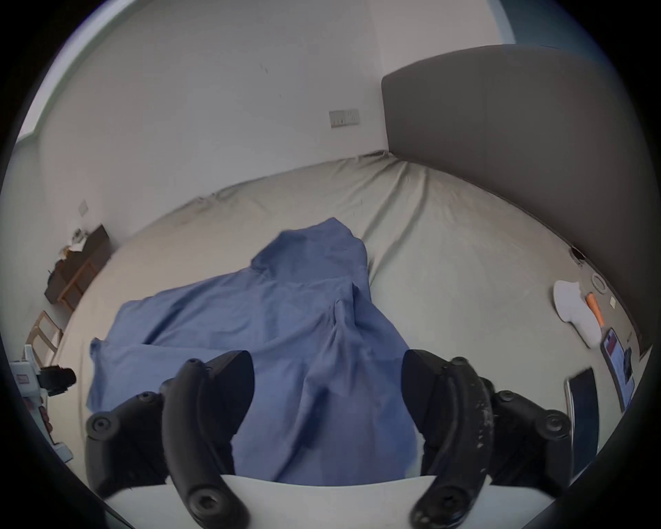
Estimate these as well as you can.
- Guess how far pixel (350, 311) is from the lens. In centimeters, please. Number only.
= 22.4
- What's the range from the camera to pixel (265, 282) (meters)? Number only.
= 0.303
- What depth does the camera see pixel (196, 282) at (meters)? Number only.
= 0.351
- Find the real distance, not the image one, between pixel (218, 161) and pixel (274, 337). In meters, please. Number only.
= 1.152
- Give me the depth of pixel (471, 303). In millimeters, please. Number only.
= 217
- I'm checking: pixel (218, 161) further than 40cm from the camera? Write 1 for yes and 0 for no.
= 1
